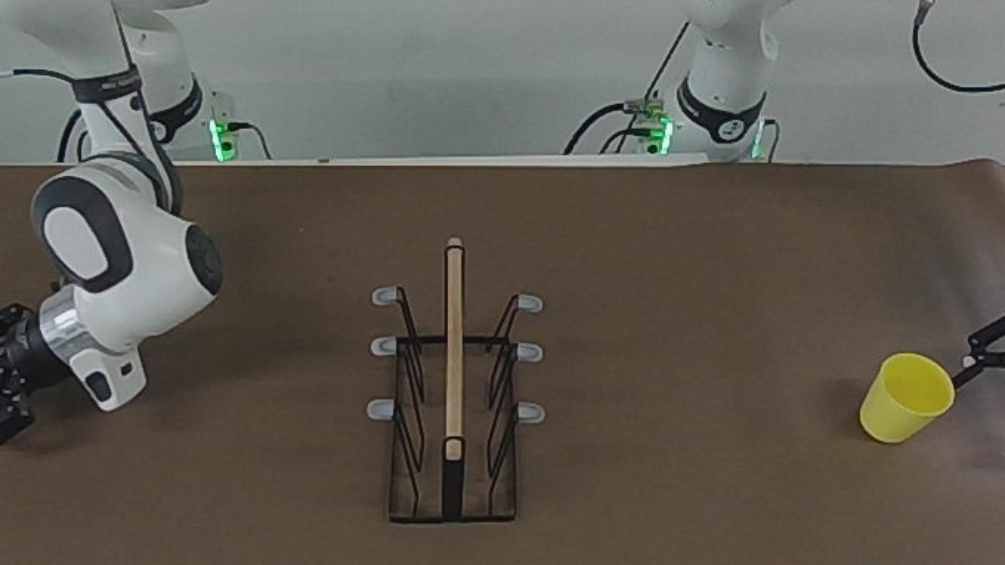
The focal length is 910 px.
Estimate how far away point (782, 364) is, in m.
1.059
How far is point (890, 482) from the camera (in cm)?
97.2
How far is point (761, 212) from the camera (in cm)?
120.3
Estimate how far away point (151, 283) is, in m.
0.849
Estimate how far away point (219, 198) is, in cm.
120.4
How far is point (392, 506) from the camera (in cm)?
94.6
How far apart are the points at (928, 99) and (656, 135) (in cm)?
97.4
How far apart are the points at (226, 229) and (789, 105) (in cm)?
138.3
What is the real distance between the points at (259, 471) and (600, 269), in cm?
48.6
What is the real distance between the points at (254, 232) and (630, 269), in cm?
48.2
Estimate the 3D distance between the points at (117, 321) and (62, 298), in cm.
6.6
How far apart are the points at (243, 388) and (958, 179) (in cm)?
99.8
